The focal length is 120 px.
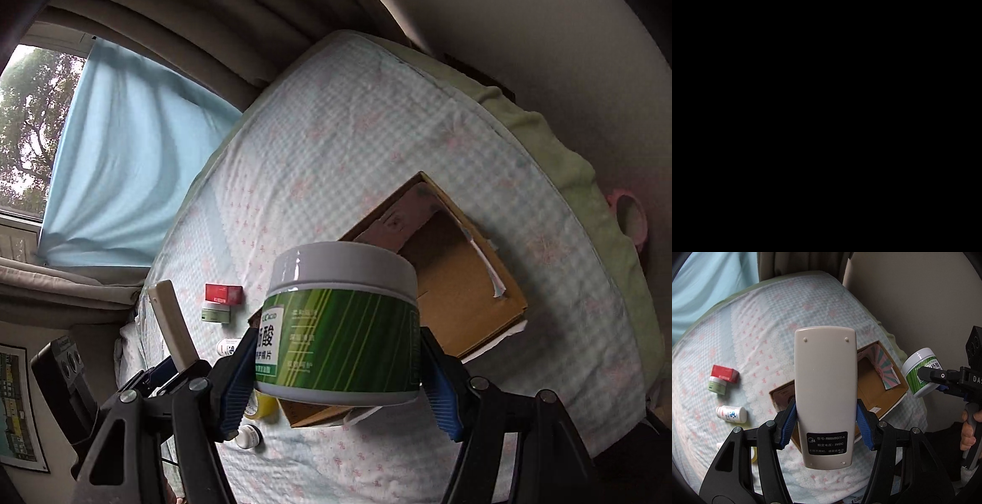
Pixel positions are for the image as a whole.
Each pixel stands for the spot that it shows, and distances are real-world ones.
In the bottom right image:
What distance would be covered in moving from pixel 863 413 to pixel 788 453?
0.996 feet

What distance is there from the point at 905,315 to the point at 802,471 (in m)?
0.783

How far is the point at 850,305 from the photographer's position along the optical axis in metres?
0.468

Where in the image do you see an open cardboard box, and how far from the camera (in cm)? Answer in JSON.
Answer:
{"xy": [883, 391], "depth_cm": 35.7}

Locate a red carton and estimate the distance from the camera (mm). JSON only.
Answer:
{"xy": [724, 373], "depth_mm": 266}

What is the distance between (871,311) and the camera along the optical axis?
2.172 feet

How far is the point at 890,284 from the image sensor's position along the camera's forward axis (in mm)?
437

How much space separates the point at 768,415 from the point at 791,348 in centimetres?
21.7

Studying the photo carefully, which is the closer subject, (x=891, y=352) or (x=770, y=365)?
(x=770, y=365)

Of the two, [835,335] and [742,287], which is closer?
[835,335]

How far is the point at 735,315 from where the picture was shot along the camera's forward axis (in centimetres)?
36.3

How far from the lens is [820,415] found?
0.099 metres

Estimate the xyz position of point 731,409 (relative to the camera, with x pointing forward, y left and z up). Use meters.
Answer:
(0.241, 0.265, -0.108)

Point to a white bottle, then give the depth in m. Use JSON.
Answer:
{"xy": [732, 413], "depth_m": 0.235}

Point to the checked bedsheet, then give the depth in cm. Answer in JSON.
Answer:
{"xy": [765, 329], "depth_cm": 36.8}

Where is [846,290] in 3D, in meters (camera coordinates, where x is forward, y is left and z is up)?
(0.497, -0.096, 0.400)

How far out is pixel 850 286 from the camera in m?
0.684

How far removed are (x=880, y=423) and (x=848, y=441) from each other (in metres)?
0.045

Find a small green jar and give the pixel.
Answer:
[717,385]

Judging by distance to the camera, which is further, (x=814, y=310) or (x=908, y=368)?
(x=814, y=310)

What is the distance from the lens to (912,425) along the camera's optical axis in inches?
13.35

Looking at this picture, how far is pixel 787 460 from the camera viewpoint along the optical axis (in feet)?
0.852

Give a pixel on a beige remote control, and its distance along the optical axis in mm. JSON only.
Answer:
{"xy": [824, 387], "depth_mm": 99}
